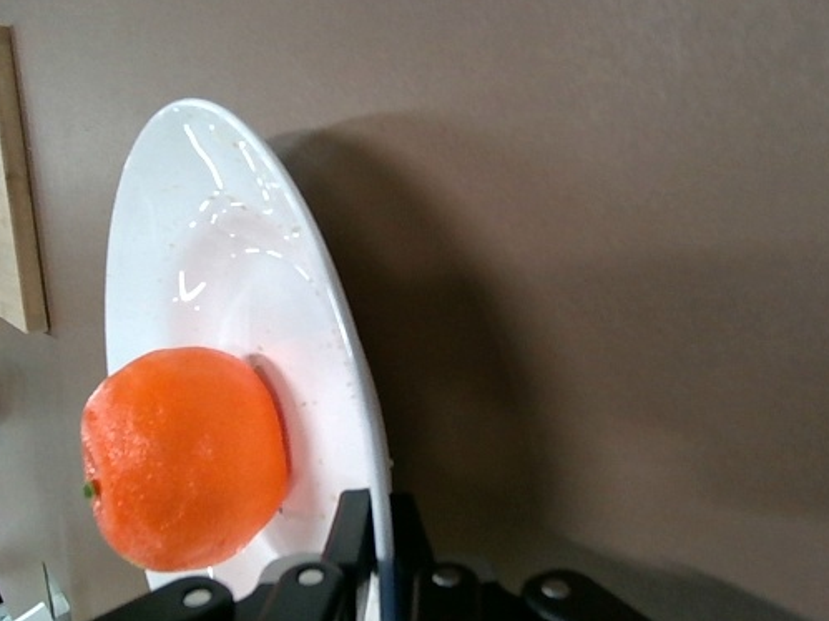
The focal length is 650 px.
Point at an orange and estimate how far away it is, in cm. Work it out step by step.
Location: (183, 440)
Edges: (86, 470), (284, 446)
Size in the image = sqrt((284 - 86)**2 + (470 - 446)**2) = 199 px
True size ~ 6.0 cm
Depth = focal length * true size / size in the image = 650 * 6.0 / 199 = 19.6 cm
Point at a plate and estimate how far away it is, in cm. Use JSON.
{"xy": [220, 263], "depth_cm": 23.1}
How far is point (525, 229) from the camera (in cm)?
14.3
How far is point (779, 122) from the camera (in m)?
0.10
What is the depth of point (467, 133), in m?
0.15
